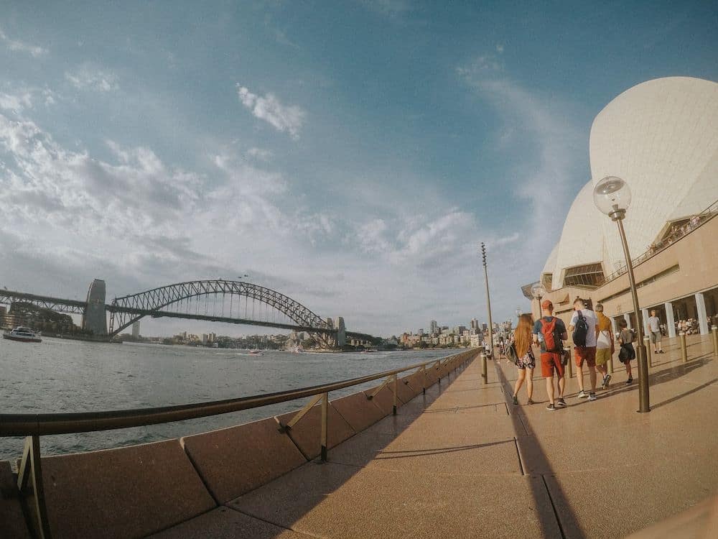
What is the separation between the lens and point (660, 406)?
5086mm

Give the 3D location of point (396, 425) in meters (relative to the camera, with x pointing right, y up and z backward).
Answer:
(0.58, -2.38, -5.53)

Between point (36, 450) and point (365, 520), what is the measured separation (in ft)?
6.46

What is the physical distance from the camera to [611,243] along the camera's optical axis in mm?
44500

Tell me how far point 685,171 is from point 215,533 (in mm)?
45871

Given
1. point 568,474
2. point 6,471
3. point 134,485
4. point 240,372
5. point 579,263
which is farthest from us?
point 579,263

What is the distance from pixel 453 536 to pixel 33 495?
2.36m

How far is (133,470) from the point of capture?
8.18 ft

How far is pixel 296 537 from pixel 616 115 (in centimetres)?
5361

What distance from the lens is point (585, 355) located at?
6.28 meters

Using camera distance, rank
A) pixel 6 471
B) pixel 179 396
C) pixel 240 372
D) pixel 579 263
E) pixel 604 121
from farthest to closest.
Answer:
pixel 579 263, pixel 604 121, pixel 240 372, pixel 179 396, pixel 6 471

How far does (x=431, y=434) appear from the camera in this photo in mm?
4777

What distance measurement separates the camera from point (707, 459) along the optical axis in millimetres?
3014

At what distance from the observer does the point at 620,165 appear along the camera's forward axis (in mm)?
40188

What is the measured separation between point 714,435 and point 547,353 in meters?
2.38

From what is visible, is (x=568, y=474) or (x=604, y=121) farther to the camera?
(x=604, y=121)

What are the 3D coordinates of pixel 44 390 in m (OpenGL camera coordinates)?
(-16.31, -6.27, -18.70)

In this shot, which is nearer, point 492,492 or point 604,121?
point 492,492

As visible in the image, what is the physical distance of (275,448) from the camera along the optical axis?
352 centimetres

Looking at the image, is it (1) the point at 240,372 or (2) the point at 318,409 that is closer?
(2) the point at 318,409

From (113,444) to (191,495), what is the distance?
32.3ft

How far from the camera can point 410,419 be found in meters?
5.93

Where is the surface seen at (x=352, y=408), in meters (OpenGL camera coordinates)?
(-0.09, -2.05, -5.34)
